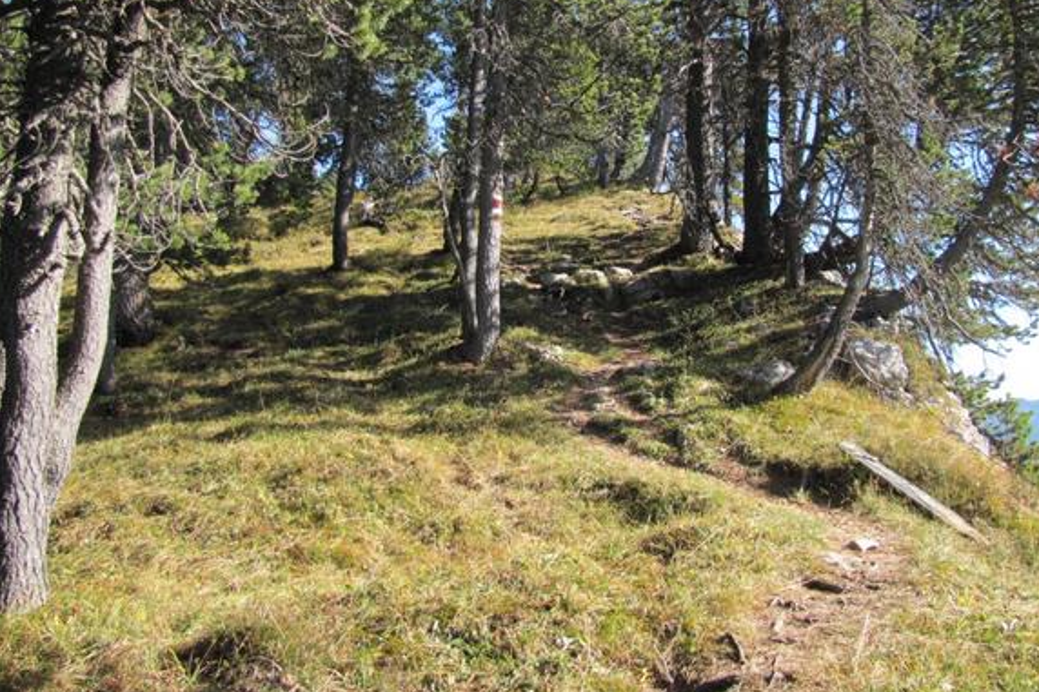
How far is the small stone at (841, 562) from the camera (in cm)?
737.9
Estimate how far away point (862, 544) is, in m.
8.031
